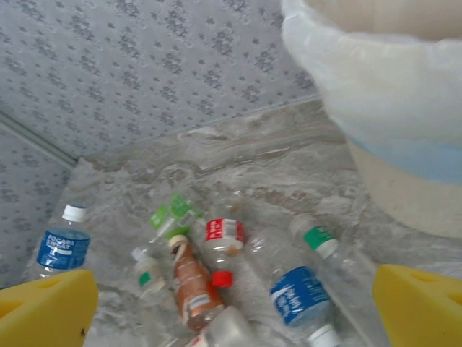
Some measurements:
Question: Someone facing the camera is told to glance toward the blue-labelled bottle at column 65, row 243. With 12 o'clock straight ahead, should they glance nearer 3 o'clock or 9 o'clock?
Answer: 3 o'clock

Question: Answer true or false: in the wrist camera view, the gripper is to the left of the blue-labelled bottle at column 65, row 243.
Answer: False

